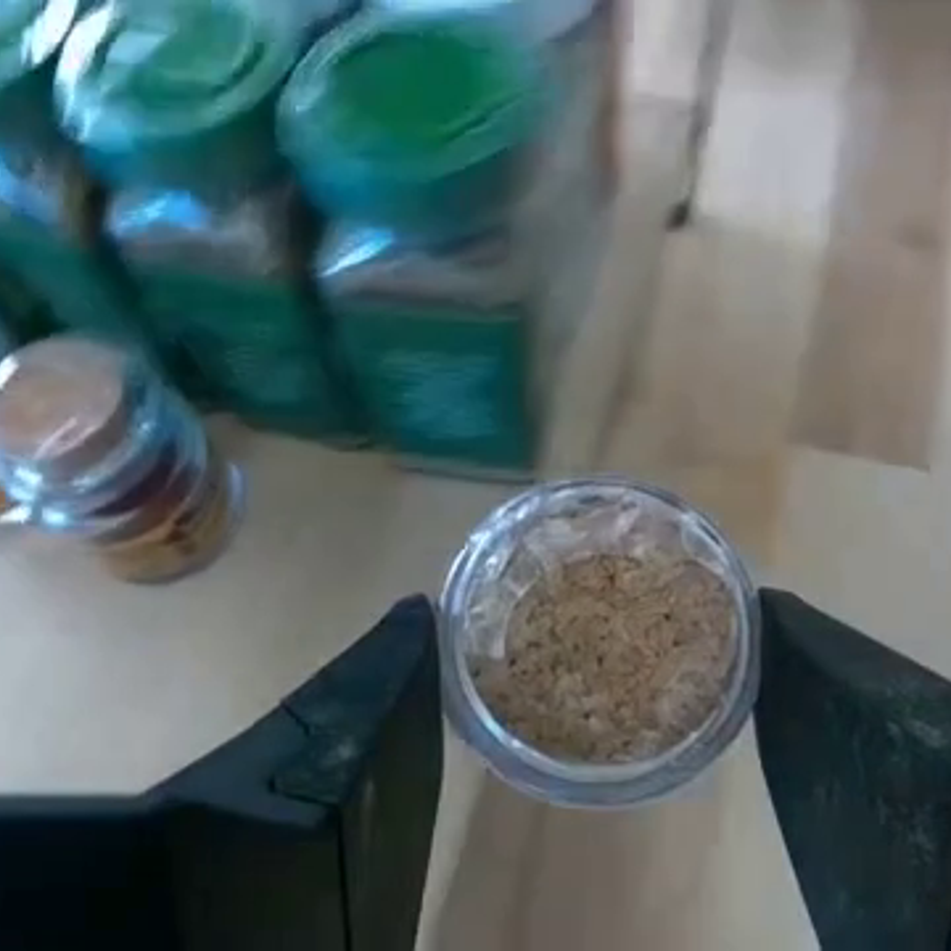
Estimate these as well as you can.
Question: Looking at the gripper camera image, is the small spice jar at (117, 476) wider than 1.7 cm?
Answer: yes

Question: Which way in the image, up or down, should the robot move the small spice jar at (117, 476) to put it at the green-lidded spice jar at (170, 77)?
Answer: up

